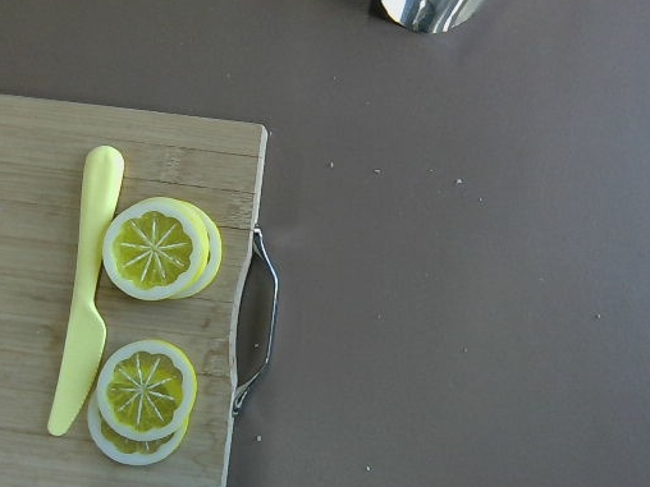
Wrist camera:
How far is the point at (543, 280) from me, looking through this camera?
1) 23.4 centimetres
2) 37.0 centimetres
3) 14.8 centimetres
2
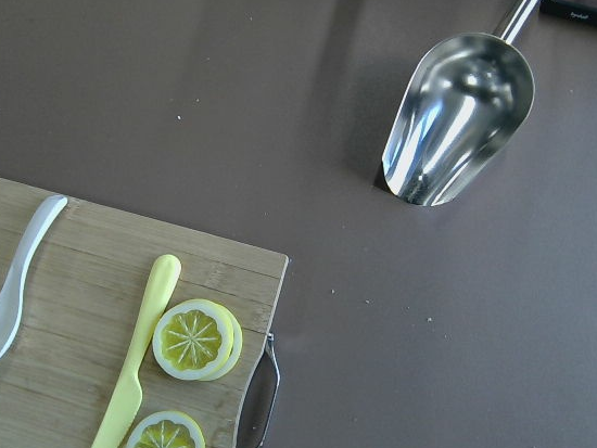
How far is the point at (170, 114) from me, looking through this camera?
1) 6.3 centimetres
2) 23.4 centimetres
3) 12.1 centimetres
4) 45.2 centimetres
4
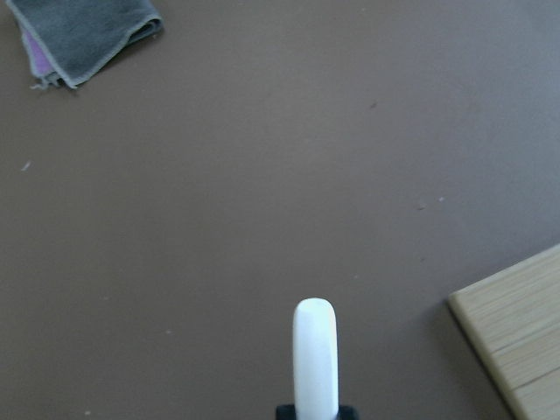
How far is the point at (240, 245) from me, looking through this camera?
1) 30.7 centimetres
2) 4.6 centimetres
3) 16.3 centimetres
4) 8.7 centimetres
1
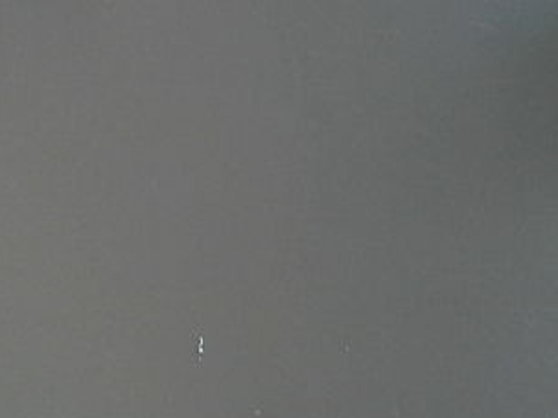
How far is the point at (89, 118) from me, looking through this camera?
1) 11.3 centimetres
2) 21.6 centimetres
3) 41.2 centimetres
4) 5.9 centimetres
3
